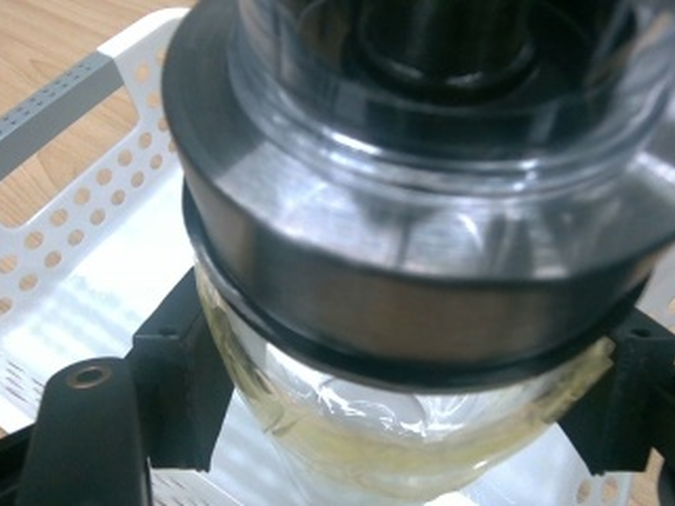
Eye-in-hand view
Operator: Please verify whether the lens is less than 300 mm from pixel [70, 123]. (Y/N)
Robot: Y
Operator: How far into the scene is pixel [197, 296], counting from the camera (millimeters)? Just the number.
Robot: 81
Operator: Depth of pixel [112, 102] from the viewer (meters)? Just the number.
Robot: 0.29
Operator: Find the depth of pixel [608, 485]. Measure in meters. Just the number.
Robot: 0.15
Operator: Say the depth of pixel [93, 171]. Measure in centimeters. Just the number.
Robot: 21
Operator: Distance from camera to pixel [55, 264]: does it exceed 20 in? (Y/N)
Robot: N
